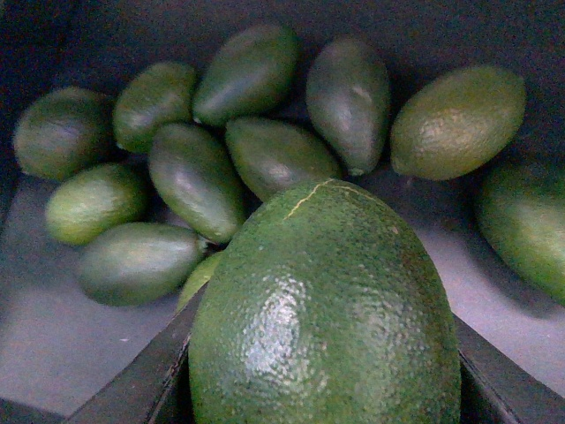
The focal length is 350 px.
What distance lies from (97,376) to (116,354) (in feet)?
0.072

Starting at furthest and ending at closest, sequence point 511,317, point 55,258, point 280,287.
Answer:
point 55,258 > point 511,317 > point 280,287

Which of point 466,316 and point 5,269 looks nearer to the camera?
point 466,316

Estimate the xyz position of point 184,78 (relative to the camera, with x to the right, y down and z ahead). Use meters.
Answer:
(-0.076, -0.107, 0.270)

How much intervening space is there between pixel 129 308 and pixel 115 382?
236 mm

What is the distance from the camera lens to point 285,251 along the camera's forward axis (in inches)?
2.50

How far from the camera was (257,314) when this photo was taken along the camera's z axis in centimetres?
6.0

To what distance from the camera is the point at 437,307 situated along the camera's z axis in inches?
2.52

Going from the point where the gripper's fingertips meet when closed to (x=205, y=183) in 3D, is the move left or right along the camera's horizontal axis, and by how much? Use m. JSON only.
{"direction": "left", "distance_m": 0.060}

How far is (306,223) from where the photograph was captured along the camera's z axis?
66 mm

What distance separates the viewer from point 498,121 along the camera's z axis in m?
0.202

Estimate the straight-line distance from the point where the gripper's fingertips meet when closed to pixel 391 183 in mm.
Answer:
178

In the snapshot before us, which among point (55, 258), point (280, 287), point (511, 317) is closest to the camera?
point (280, 287)

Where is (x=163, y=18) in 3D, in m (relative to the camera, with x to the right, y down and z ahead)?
(-0.111, -0.184, 0.323)

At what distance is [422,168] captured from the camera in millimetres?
219

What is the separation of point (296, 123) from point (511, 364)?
9.26 inches

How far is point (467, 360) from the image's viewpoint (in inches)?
2.73

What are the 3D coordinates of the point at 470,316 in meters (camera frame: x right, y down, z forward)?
(0.124, 0.066, 0.229)

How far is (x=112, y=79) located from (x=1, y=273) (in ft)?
0.644

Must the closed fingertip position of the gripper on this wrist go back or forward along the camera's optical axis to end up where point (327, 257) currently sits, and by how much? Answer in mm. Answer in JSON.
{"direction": "back", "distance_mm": 38}

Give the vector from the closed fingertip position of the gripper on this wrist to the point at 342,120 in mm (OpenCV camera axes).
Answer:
(31, -85, 131)

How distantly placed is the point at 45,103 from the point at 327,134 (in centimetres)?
21.7

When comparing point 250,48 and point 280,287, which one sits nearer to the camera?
point 280,287

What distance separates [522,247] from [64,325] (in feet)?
1.085

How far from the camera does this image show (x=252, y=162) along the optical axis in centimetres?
23.3

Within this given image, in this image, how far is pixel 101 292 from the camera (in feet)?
0.775
